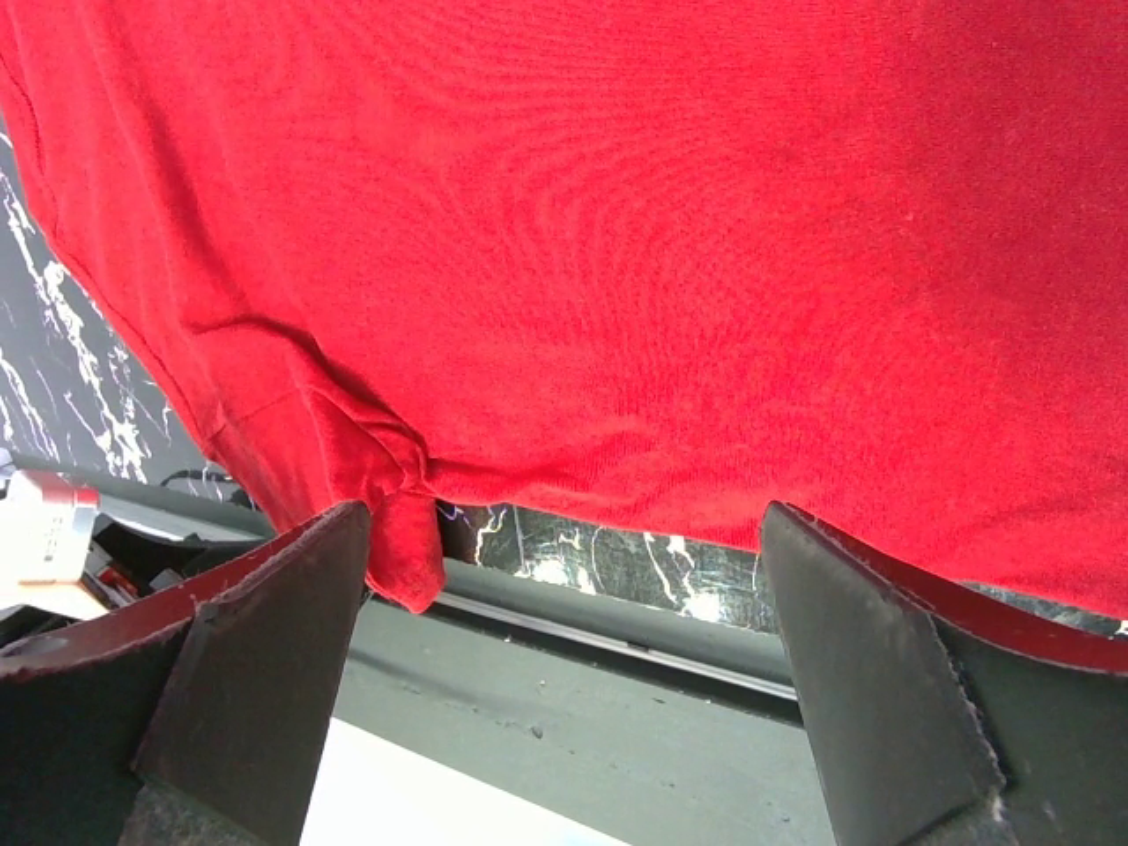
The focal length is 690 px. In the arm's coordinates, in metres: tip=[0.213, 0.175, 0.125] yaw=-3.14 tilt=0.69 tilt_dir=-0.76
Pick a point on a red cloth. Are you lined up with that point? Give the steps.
Red cloth: at (656, 265)
Spot straight below the gripper: (731, 374)
Error right in the image ≈ -0.028 m
Error up in the image ≈ 0.035 m
Image right, in the arm's axes = (cos(yaw), sin(yaw)) = (cos(-3.14), sin(-3.14)) = (-1.000, -0.002)
Image up, in the arm's axes = (-sin(yaw), cos(yaw)) = (0.002, -1.000)
Move = error right × image right + error up × image up = -0.028 × (-1.000, -0.002) + 0.035 × (0.002, -1.000) = (0.028, -0.035) m
Goal = tip + move = (0.213, 0.175) + (0.028, -0.035) = (0.241, 0.140) m
Length of the move = √(0.028² + (-0.035)²) = 0.045 m
Lined up (within 0.02 m)? 0.045 ≥ 0.02, so no
